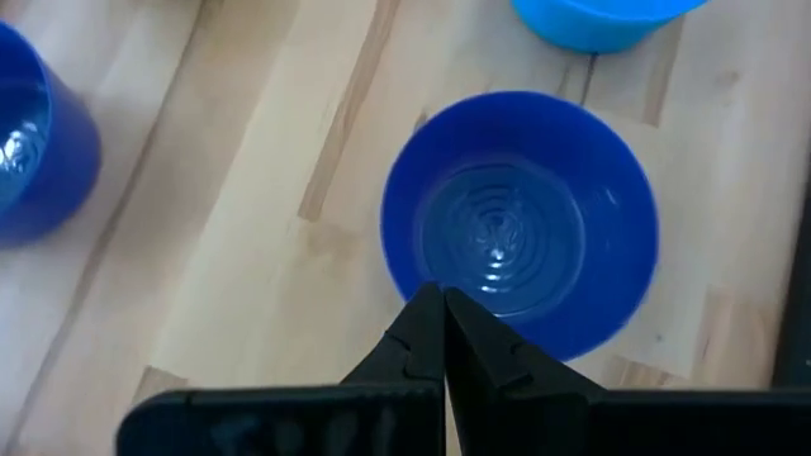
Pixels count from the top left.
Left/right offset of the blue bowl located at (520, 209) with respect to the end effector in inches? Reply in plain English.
Roughly 1.9 inches to the right for the blue bowl located at (520, 209).

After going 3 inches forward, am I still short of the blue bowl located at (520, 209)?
yes

